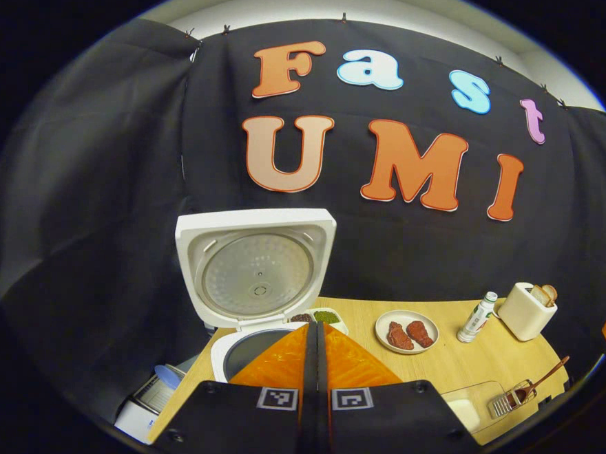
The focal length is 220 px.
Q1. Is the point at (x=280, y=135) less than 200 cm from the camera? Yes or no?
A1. Yes

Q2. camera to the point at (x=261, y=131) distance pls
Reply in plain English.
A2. It's roughly 71 cm from the lens.

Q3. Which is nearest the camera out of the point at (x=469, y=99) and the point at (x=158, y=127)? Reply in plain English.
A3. the point at (x=469, y=99)

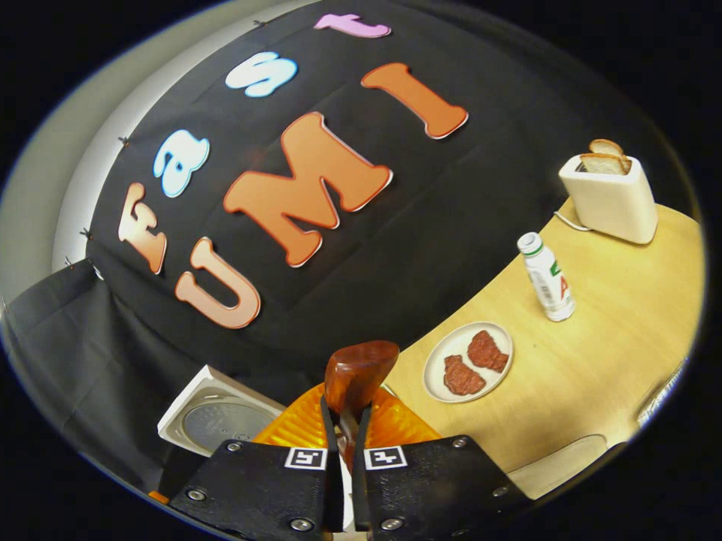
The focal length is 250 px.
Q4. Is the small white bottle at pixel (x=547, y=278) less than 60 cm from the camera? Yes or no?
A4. Yes

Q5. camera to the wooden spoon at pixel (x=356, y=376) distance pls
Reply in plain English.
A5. It's roughly 9 cm from the lens.

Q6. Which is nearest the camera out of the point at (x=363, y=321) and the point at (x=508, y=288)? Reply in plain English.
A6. the point at (x=508, y=288)

